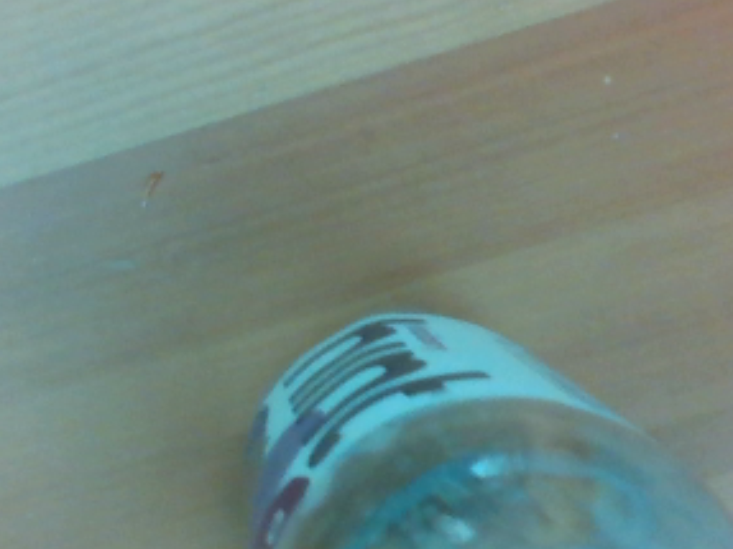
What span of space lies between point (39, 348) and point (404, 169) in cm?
8.2

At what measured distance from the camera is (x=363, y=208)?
1.030 ft

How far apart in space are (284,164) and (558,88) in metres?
0.057

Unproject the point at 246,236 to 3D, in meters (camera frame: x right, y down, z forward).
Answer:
(-0.024, -0.008, 0.312)

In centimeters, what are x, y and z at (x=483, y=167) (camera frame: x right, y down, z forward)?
(2.4, -2.2, 31.6)

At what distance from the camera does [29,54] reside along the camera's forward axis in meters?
0.305

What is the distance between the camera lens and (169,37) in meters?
0.308

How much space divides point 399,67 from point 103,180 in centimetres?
6.4

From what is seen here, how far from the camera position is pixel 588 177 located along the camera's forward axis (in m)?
0.319

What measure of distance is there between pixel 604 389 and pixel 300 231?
7.0 centimetres

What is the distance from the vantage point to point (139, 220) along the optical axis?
309 millimetres

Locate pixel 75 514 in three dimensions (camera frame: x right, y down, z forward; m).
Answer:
(-0.059, 0.049, 0.311)

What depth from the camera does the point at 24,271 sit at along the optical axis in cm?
30.7

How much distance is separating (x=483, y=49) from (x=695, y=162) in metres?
0.049

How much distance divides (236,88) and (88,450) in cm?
7.9

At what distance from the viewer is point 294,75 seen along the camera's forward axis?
311mm

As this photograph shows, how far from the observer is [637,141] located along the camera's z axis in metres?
0.320

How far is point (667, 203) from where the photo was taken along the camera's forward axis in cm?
32.1
